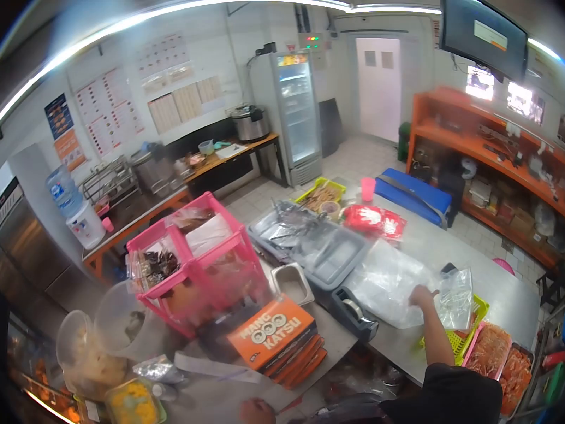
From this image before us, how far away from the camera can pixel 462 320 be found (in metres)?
0.494

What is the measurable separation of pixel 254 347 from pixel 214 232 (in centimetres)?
36.9

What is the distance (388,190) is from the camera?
3.631 feet

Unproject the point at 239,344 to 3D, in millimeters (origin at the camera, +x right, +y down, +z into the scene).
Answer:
(-95, 284, 402)

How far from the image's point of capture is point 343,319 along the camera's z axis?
0.638 meters

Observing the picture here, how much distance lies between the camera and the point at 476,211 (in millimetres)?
1523

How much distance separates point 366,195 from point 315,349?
2.744 ft

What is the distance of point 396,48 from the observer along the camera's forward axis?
2116 millimetres

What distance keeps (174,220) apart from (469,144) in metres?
2.568

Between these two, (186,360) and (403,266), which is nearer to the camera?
(186,360)

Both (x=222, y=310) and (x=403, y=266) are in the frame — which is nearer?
(x=222, y=310)

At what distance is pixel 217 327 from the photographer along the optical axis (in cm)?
64.2

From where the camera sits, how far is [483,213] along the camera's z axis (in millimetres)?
1466

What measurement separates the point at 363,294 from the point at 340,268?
13.0cm

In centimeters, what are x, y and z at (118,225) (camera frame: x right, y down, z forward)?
(-128.5, 9.0, 135.1)

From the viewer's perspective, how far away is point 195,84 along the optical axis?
1767 millimetres

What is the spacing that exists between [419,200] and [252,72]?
6.394 feet

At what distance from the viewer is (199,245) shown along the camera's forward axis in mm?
612

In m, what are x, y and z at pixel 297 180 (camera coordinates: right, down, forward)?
(0.164, -0.357, 2.456)

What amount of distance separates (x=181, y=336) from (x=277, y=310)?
419mm
